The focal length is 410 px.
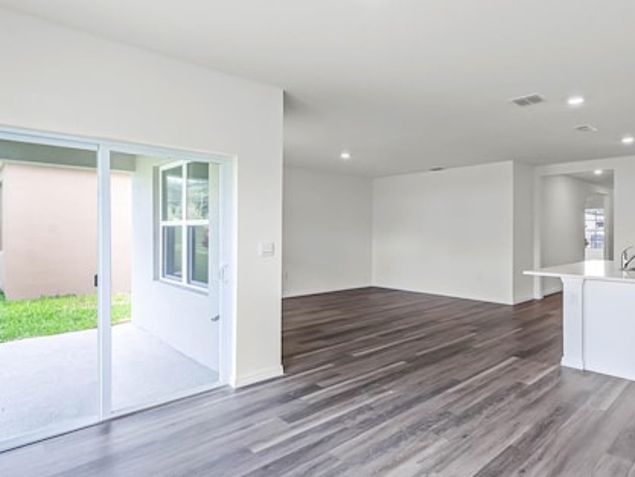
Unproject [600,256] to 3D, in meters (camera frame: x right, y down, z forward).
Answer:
(7.92, 0.51, 10.31)

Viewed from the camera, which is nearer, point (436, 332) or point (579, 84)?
point (579, 84)

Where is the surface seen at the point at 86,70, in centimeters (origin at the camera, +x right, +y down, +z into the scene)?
(-153, -114, 302)

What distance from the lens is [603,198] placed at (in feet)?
33.9

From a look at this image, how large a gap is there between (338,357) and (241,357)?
3.85ft

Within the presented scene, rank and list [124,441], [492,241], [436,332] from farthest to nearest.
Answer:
[492,241] → [436,332] → [124,441]

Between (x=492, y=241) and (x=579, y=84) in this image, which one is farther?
(x=492, y=241)

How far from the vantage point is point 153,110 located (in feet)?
10.8

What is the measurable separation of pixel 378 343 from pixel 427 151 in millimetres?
3374

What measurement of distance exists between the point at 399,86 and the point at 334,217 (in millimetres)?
5731

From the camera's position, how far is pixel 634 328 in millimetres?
3418

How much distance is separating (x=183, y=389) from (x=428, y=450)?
2116 mm

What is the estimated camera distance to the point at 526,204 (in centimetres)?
736

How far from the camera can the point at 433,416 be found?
2.94 meters

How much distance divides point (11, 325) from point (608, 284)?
4959 millimetres

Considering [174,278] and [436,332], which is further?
[436,332]

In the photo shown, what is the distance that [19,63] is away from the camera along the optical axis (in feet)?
9.26

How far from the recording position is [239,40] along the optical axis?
2963 mm

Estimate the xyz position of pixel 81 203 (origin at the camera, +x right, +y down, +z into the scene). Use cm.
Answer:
(-166, -26, 323)

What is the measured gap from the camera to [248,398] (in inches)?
136

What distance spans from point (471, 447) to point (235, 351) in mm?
2098

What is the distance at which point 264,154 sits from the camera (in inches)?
149

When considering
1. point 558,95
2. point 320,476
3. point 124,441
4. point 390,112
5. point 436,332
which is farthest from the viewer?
point 436,332
